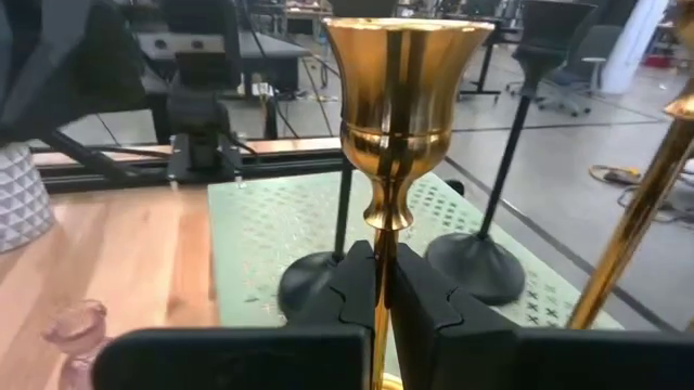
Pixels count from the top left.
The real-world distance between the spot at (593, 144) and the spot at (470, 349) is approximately 410 cm.
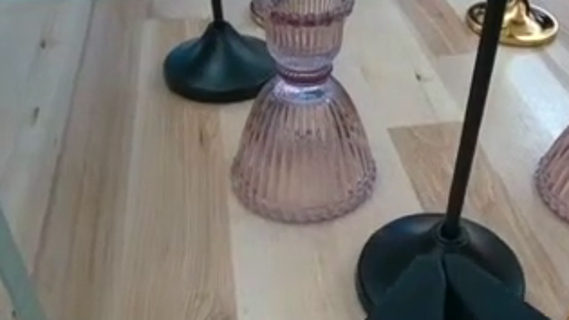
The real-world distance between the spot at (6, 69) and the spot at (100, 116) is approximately 8 cm.
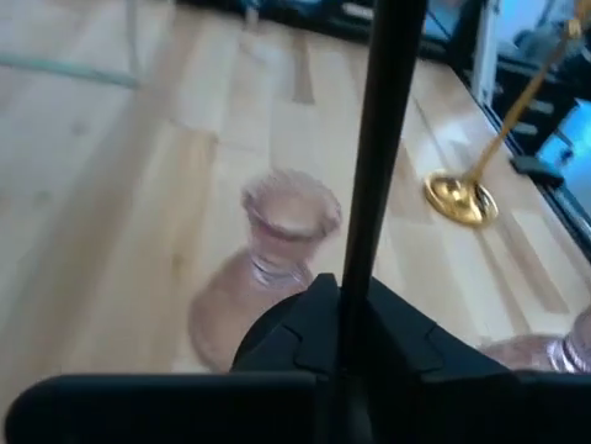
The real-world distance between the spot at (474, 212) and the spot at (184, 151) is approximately 24 cm.
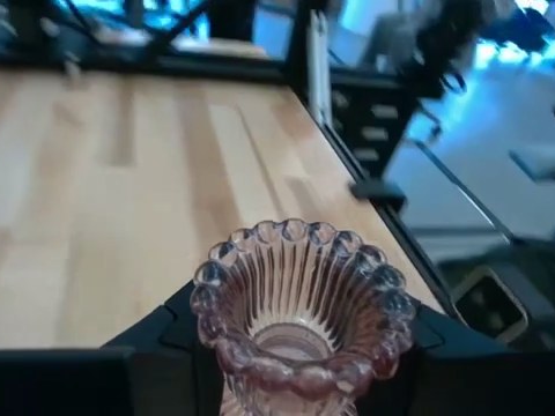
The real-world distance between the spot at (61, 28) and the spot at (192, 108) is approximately 21 cm.
